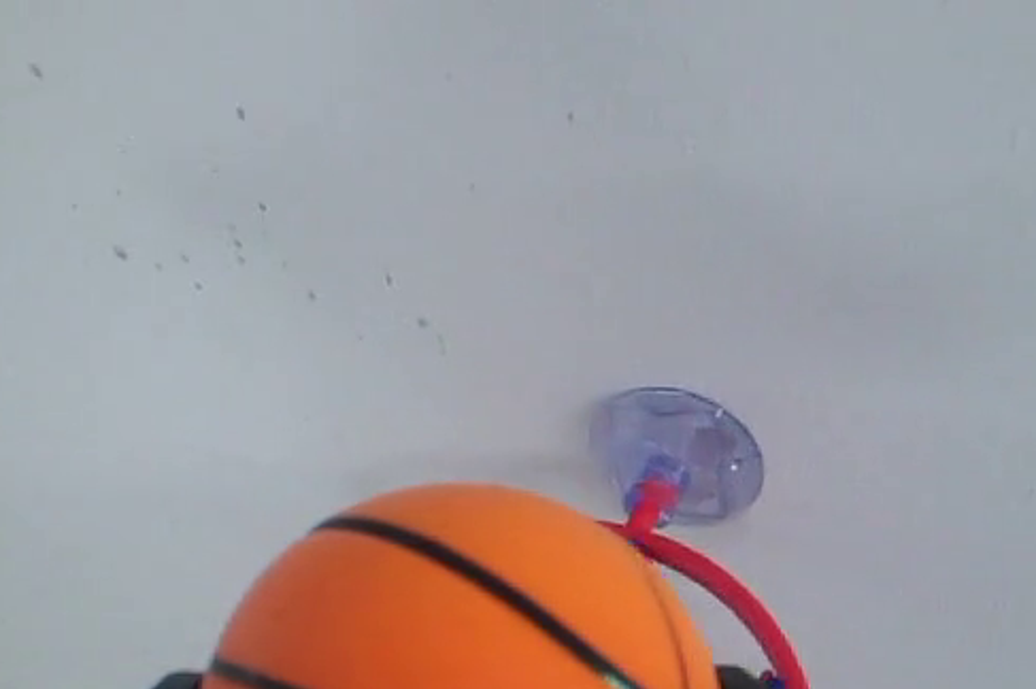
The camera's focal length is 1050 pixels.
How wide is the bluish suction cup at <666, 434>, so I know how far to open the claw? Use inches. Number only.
1.4
